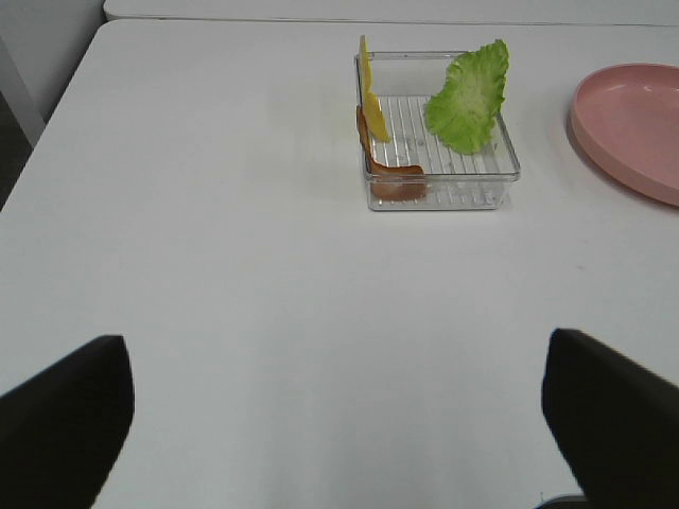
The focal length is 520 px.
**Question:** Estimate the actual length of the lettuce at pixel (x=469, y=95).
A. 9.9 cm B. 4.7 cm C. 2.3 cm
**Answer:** A

